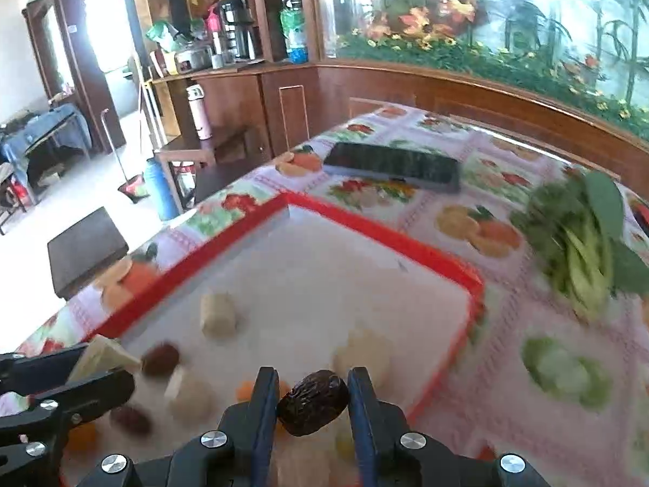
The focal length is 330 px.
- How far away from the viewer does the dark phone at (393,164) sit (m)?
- Somewhere near 0.365 m.
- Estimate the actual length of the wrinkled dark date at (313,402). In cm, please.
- Somewhere around 2.7 cm.
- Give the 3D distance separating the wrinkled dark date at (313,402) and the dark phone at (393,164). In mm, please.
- About 333 mm apart.
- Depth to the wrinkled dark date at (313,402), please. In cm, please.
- Around 10.9 cm.
